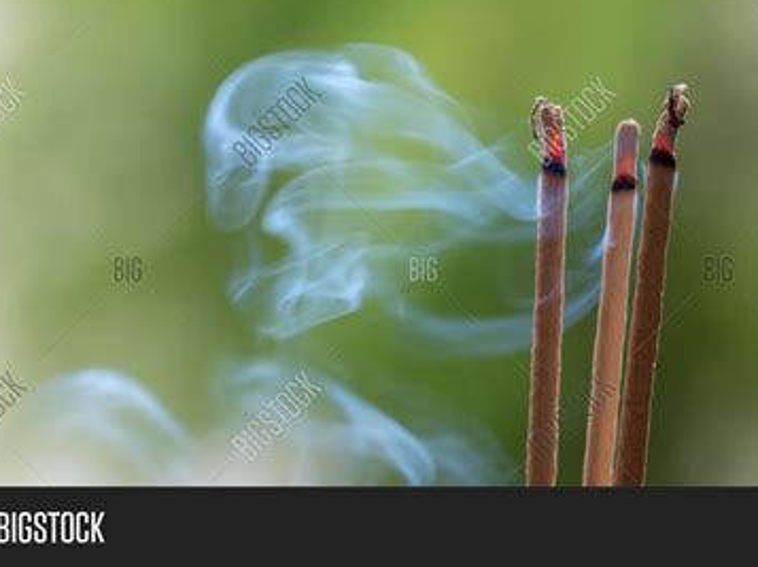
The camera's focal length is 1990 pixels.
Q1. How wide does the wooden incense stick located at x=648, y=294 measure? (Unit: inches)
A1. 0.1

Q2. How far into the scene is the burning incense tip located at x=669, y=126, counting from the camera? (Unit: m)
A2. 0.212

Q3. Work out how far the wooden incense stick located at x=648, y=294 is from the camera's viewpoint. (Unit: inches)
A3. 8.2

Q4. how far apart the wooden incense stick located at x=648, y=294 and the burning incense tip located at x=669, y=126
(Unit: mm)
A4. 18

